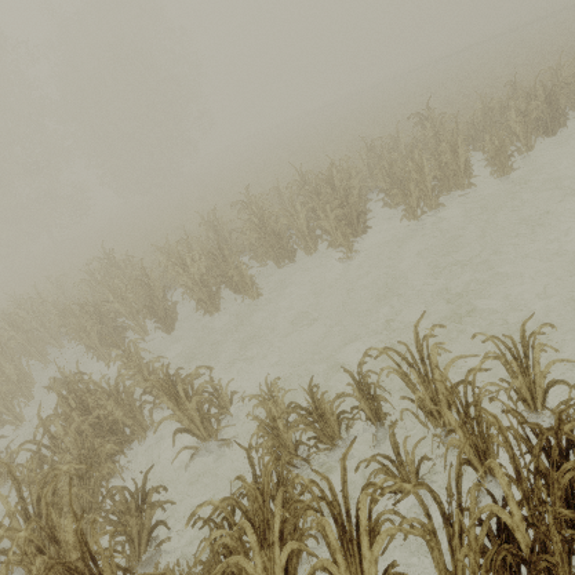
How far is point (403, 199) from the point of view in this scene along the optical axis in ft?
33.9

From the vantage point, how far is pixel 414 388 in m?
4.61

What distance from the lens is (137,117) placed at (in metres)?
33.3

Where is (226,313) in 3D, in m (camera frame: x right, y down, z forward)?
(-1.45, 0.67, 11.49)

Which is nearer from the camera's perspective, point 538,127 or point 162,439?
point 162,439

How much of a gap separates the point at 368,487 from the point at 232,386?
228 inches

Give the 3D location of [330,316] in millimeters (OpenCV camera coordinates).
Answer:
(958, 619, 9342)

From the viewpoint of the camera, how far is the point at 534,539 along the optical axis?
2769 mm

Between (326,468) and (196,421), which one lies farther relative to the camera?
(196,421)

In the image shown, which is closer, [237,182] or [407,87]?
[237,182]

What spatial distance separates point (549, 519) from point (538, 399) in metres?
1.92

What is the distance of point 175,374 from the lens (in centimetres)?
753

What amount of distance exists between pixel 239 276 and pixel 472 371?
727cm

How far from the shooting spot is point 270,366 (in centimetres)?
870

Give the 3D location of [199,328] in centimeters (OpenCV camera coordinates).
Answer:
(-211, 104, 1140)

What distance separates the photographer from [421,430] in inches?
221

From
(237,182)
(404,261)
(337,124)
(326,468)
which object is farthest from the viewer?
(337,124)

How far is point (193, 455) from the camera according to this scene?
6560 mm

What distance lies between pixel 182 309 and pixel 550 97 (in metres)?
11.5

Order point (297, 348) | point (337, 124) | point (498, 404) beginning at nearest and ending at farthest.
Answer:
point (498, 404) → point (297, 348) → point (337, 124)
